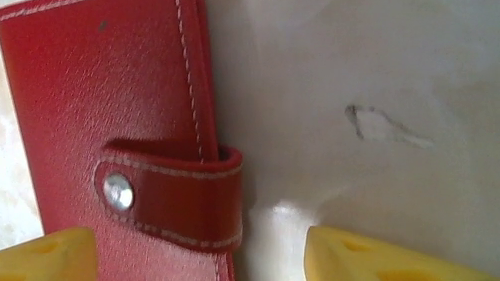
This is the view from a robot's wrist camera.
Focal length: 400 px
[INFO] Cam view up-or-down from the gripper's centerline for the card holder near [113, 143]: Up.
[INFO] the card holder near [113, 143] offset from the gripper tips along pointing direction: 0.019 meters.
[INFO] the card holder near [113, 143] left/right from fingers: 0.023 meters left.
